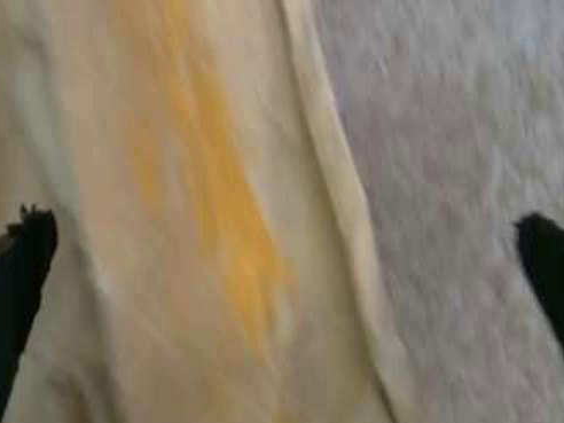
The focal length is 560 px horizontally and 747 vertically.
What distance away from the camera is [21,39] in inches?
4.53

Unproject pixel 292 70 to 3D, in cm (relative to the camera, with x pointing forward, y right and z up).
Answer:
(12.2, 0.2, 2.3)

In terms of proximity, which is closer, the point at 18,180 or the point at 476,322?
the point at 18,180

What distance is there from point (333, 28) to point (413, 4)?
0.030 metres

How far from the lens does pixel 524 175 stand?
18.7cm

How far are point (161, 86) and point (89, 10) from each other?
18 mm

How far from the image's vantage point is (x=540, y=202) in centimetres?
18.6

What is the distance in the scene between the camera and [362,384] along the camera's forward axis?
10.4cm

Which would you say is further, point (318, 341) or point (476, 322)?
point (476, 322)

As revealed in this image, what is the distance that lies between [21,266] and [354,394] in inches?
2.55

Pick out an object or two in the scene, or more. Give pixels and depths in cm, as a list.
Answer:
- paper bag (177, 195): 10.3 cm

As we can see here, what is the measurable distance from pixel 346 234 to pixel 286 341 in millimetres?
20

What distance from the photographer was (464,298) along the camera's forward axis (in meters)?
0.171

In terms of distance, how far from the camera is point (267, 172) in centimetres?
11.1

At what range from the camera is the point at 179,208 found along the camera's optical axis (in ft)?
0.337

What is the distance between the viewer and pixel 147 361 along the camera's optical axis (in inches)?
3.71

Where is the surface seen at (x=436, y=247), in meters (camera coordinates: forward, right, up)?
(0.172, 0.046, -0.008)
